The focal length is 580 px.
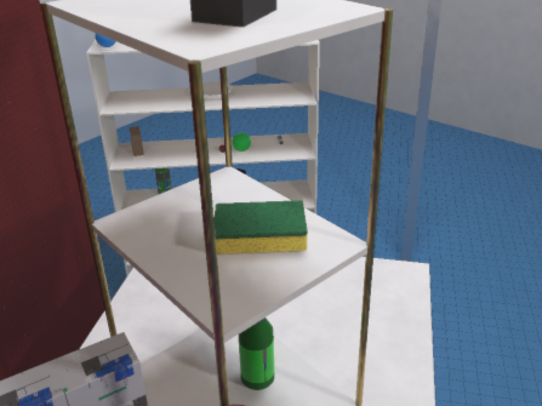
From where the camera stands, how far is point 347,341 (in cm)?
98.4

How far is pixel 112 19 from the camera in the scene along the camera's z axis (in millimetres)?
550

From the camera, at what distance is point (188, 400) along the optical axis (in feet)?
2.875

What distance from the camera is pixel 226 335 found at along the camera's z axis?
59.2 centimetres

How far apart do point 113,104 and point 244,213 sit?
4.431 feet

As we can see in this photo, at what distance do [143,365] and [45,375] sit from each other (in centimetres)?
28.0

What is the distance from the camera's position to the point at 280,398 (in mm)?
876

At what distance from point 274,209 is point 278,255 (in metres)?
0.065

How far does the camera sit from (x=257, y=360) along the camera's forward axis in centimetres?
85.6

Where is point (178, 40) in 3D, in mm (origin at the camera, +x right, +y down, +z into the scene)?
(-78, -137, 486)

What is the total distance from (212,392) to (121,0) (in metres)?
0.574

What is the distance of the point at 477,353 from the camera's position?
2.059 m

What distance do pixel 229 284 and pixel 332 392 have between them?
0.327 meters

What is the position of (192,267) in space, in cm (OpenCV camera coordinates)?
(-9.2, 7.5, 68.4)

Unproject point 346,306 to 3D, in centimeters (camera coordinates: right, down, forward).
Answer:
(13.5, 18.5, 105.6)

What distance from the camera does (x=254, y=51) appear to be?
1.546 ft

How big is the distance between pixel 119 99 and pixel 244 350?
1341 millimetres

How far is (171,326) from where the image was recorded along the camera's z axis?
1023mm
